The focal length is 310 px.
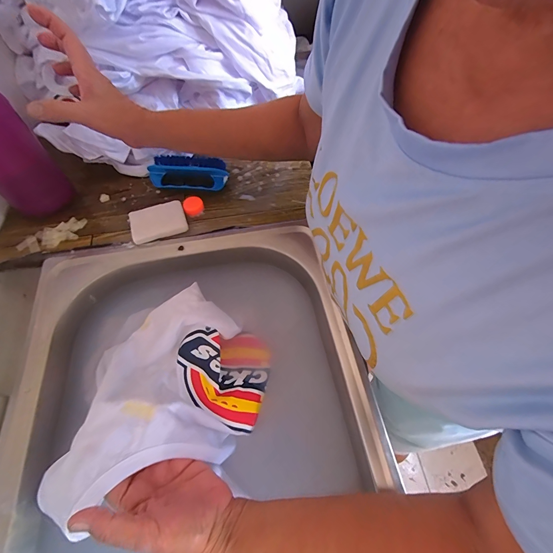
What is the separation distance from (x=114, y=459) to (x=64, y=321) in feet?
0.717

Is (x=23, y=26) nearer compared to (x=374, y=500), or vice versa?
(x=374, y=500)

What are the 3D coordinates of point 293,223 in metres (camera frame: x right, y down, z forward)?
(0.026, -0.082, 0.477)

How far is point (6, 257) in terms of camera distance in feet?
1.453

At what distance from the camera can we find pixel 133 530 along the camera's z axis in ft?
0.764

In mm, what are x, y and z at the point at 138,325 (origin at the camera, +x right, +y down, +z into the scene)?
(-200, 70, 448)

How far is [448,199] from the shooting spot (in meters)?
0.149

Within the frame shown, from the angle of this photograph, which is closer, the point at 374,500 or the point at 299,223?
the point at 374,500

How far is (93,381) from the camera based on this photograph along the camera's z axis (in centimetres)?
40.5

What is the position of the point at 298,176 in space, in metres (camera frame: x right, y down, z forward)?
(0.038, -0.174, 0.538)

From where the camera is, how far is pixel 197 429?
32.3cm

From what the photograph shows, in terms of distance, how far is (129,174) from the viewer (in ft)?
1.747

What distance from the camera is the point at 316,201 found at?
0.891 ft

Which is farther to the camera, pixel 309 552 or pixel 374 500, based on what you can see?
pixel 374 500

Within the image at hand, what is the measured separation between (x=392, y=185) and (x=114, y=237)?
1.395ft

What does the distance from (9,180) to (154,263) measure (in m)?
0.233

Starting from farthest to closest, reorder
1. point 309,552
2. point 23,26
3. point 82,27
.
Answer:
point 23,26 → point 82,27 → point 309,552

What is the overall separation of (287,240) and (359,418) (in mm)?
251

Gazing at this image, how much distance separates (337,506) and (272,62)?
1.844 feet

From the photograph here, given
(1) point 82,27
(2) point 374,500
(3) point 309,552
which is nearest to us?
(3) point 309,552

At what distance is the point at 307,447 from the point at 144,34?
60.0 cm

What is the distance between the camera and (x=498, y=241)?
0.437 feet

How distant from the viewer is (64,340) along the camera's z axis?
1.339 ft
